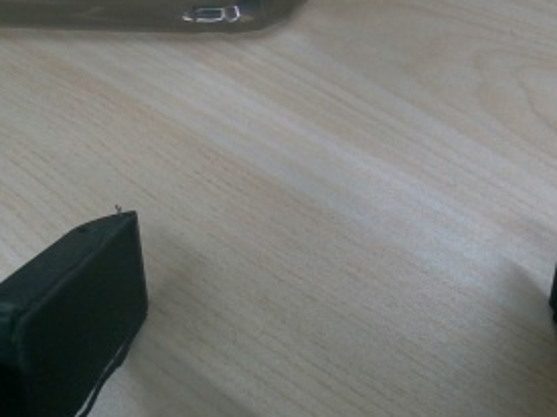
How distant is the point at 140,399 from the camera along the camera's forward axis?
0.303 feet

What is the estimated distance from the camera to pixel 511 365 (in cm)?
9.0

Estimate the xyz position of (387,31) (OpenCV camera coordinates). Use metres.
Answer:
(0.035, -0.056, 0.135)

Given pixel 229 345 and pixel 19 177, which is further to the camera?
pixel 19 177

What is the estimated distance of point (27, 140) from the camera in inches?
4.87

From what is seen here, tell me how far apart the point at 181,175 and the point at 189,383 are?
0.167 feet

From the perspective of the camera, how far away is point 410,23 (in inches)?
5.37

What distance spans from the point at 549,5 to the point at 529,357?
11.5 cm

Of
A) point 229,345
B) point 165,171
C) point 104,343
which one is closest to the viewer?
point 104,343

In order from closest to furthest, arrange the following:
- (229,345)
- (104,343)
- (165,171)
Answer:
(104,343), (229,345), (165,171)

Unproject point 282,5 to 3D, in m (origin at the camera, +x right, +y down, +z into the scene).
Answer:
(0.001, -0.066, 0.141)

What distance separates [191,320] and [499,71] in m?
0.110

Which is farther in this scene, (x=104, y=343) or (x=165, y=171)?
(x=165, y=171)

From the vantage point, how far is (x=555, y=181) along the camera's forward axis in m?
0.109

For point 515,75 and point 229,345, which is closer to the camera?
point 229,345

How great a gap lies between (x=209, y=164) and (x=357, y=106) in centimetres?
4.4

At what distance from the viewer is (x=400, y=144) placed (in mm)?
116

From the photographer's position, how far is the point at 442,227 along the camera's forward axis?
0.105 metres

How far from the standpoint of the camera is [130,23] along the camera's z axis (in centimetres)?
14.1

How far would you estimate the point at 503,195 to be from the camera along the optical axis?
0.108 meters

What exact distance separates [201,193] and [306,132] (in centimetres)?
3.3

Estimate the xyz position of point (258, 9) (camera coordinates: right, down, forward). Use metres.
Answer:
(-0.006, -0.064, 0.141)

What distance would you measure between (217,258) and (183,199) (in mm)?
19
